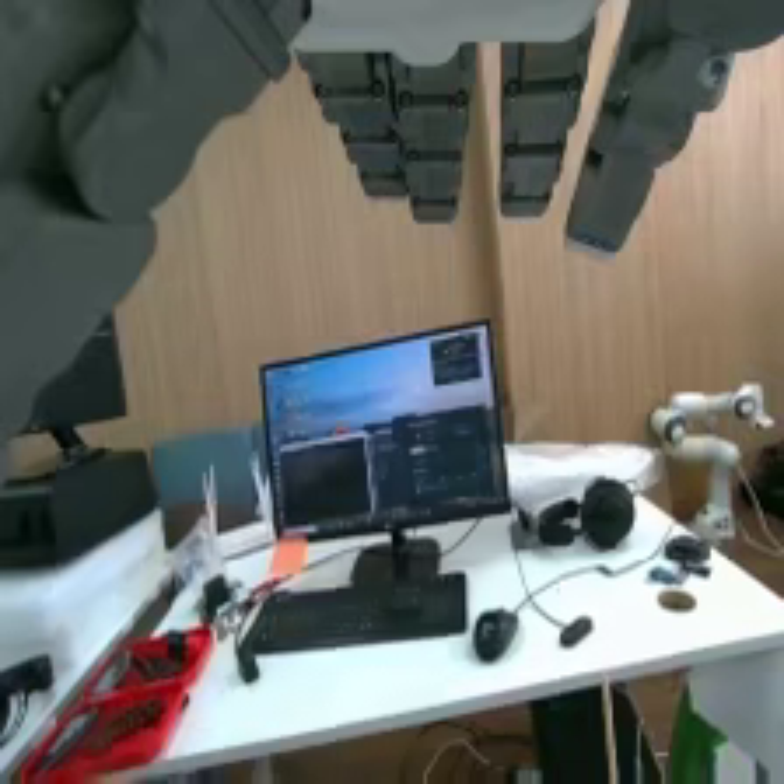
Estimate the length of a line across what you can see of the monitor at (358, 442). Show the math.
True size ≈ 52.9 cm
Edge pixels: (271, 452), (497, 427)
Apparent size = √((497 - 271)² + (452 - 427)²) = 227 px
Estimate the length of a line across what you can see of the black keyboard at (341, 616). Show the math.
True size ≈ 43.1 cm
Edge pixels: (255, 626), (463, 603)
Apparent size = √((463 - 255)² + (626 - 603)²) = 209 px
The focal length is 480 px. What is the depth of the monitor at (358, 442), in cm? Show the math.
Distance from the camera = focal length × true size / apparent size = 480 × 52.9 / 227 = 111.9 cm
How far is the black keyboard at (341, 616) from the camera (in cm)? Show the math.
Distance from the camera = focal length × true size / apparent size = 480 × 43.1 / 209 = 99.0 cm
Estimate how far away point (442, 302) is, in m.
2.841
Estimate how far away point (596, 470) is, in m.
1.145
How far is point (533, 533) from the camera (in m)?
1.135
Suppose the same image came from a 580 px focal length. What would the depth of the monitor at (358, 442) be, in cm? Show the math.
Distance from the camera = focal length × true size / apparent size = 580 × 52.9 / 227 = 135.2 cm
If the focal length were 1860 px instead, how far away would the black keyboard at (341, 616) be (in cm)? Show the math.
Distance from the camera = focal length × true size / apparent size = 1860 × 43.1 / 209 = 383.6 cm
